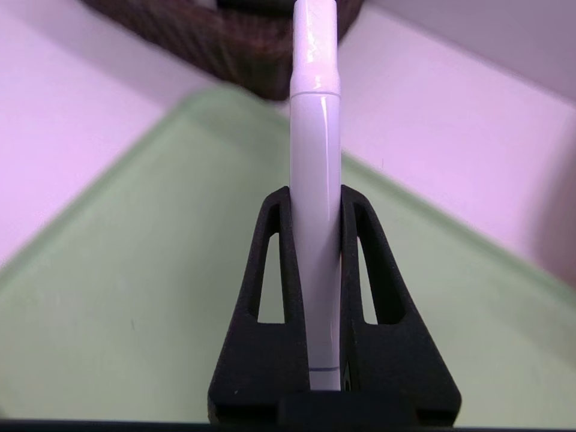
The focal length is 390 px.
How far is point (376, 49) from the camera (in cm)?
34.8
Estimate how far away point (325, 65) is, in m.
0.119
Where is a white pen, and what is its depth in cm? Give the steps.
Pixel: (315, 179)
Edge pixels: (290, 195), (340, 195)
Apparent size = 340 - 290 = 50 px
Physical size ~ 1.5 cm
Distance = focal length * physical size / apparent size = 390 * 1.5 / 50 = 11.7 cm
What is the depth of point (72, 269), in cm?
25.6
